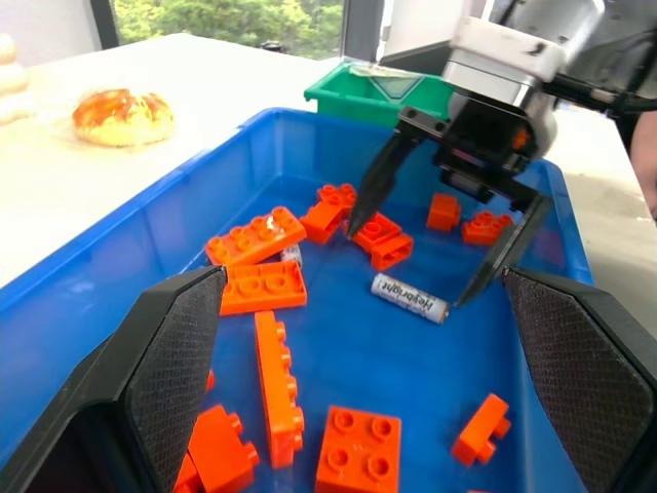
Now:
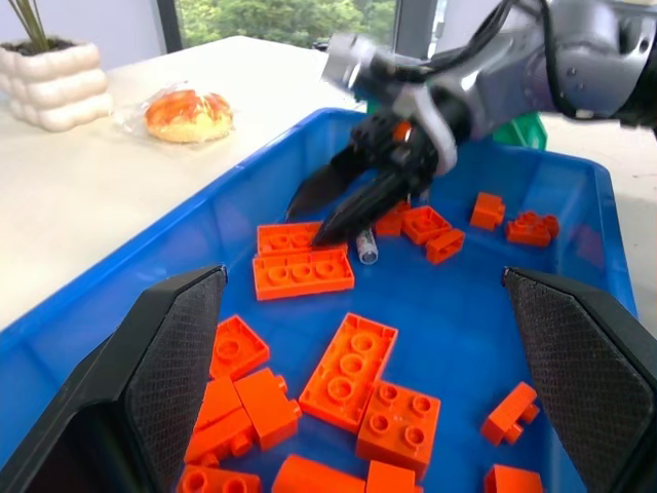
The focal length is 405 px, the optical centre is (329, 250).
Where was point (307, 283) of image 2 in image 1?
[255, 299]
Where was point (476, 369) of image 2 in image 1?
[441, 382]
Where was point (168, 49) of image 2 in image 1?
[103, 47]
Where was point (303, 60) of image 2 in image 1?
[253, 59]
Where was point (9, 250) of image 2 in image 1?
out of view
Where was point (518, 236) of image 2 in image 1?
[475, 237]
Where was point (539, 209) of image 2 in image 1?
[494, 208]
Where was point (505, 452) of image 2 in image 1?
[479, 474]
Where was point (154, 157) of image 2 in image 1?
[84, 163]
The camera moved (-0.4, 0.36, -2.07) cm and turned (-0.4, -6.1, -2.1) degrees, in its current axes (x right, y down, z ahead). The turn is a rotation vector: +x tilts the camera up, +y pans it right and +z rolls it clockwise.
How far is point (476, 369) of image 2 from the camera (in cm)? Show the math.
Match in image 1: (441, 382)
Lens distortion: small
Corrected for the turn = (441, 382) rotated by (0.4, 6.1, 2.1) degrees = (484, 388)
Parallax in y = 388 − 369 = 19 px
Pixels from centre = 388 − 250 = 138 px
Depth = (focal length × move down − pixels from centre × move ahead) ÷ parallax = (405 × 0.36 − 138 × (-2.07)) ÷ 19 = (145.8 − (-285.66)) ÷ 19 = 431.46 ÷ 19 = 22.7 cm
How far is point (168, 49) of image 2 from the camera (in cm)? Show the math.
Match in image 1: (103, 47)
Lens distortion: small
Corrected for the turn = (103, 47) rotated by (0.4, 6.1, 2.1) degrees = (163, 47)
Parallax in x = 163 − 168 = -5 px, too small to triangulate
Estimated depth ≈ 88.1 cm
